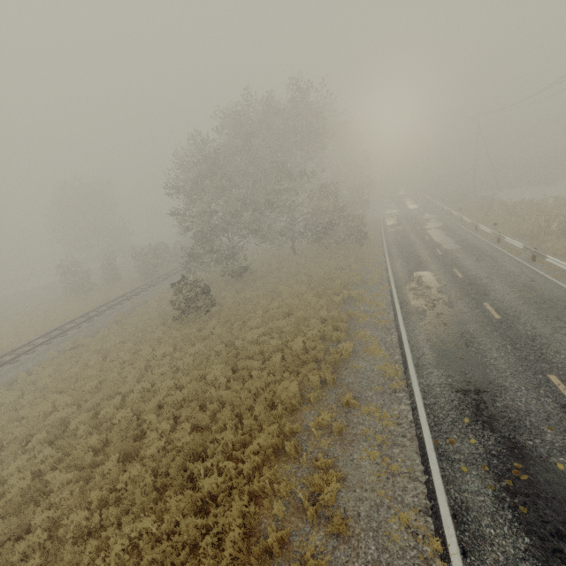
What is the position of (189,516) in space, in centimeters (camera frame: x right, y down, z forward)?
(-215, 539, 652)

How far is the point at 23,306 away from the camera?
104 ft

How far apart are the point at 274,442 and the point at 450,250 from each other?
1921cm

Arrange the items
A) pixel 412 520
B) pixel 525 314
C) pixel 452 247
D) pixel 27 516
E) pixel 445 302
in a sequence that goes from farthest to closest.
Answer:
pixel 452 247 → pixel 445 302 → pixel 525 314 → pixel 27 516 → pixel 412 520

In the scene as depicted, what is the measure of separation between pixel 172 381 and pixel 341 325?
7.83 metres

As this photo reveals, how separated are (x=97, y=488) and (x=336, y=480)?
6.55m

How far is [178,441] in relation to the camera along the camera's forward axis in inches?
354

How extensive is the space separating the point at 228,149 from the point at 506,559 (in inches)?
954

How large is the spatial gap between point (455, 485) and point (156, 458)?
8037 millimetres

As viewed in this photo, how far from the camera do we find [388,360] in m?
10.7

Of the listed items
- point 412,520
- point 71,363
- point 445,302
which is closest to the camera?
point 412,520

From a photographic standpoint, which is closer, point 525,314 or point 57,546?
point 57,546

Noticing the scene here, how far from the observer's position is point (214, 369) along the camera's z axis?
12.2 meters

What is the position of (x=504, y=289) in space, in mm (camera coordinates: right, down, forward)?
(10635, 318, 13586)

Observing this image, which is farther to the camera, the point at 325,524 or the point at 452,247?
the point at 452,247

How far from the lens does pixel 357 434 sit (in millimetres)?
7926

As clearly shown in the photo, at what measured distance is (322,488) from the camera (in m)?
6.47

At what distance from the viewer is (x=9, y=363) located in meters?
16.5

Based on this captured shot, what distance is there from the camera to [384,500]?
6.20 metres

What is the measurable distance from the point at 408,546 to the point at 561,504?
2955mm

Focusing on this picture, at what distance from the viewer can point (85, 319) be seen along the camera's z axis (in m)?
21.3

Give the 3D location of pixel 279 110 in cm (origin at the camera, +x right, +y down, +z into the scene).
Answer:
(-25, -1407, 2314)

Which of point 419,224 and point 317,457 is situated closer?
point 317,457
